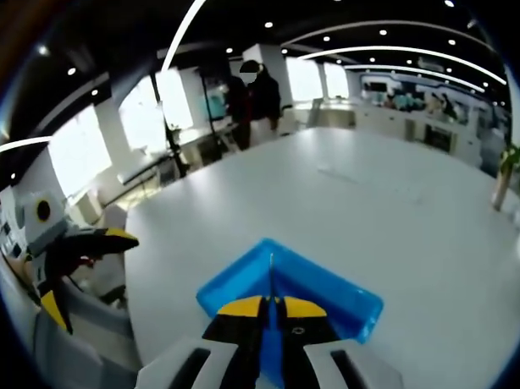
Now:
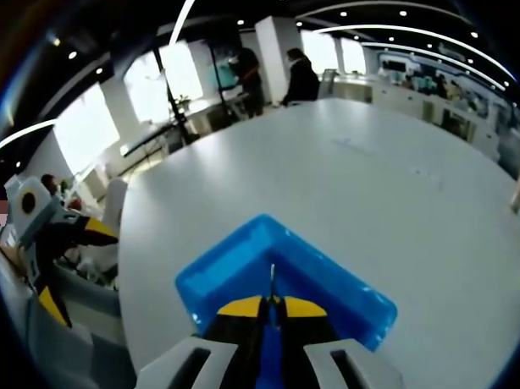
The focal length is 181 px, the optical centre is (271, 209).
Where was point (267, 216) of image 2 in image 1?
[270, 240]
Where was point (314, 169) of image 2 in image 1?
[305, 197]
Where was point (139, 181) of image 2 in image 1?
[138, 208]
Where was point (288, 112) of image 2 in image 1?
[277, 144]
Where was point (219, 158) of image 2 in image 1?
[215, 188]
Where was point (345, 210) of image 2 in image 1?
[334, 231]
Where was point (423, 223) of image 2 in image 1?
[405, 235]
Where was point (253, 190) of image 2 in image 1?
[252, 218]
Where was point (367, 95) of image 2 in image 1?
[350, 120]
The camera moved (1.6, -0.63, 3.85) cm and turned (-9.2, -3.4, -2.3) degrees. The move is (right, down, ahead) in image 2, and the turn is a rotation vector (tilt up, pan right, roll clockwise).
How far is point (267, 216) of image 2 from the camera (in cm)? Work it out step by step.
Match in image 1: (270, 240)
Lens distortion: small
With the camera's turn undone = (270, 240) rotated by (9.2, 3.4, 2.3) degrees = (280, 211)
Disparity in x = 280 - 267 = 13 px
Pixels from centre = 280 - 271 = 9 px
Depth = (focal length * move right - pixels from centre * move ahead) / disparity = (181 * 1.6 - 9 * 3.85) / 13 = (289.6 - 34.65) / 13 = 254.95 / 13 = 19.6 cm
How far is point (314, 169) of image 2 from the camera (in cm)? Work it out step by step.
Match in image 1: (305, 197)
Lens distortion: small
With the camera's turn undone = (305, 197) rotated by (9.2, 3.4, 2.3) degrees = (318, 169)
Disparity in x = 318 - 314 = 4 px, too small to triangulate
Estimated depth: about 35.2 cm
